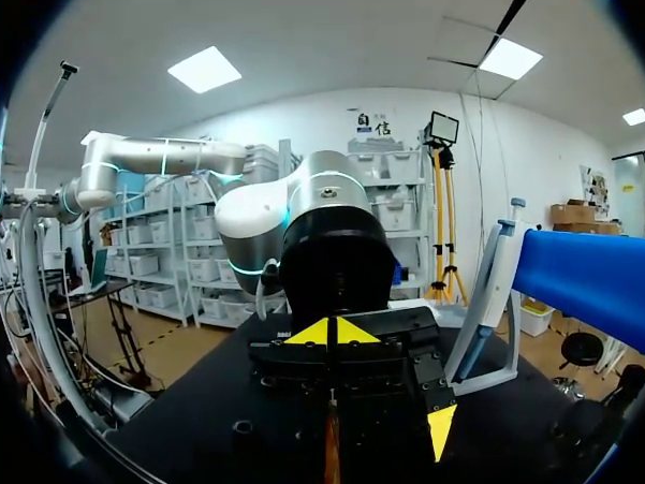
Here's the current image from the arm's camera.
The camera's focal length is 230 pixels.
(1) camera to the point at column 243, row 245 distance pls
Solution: I'd say 0.27m.
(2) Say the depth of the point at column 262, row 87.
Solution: About 2.06m.
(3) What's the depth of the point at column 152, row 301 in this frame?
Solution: The depth is 2.31m.
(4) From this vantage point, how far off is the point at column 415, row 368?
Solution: It's 0.12m away.
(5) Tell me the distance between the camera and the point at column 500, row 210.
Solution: It's roughly 2.01m from the lens.
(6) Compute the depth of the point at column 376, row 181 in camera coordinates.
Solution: Approximately 1.72m.
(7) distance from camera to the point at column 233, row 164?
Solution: 0.58m.
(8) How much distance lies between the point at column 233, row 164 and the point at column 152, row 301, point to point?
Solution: It comes to 2.84m.
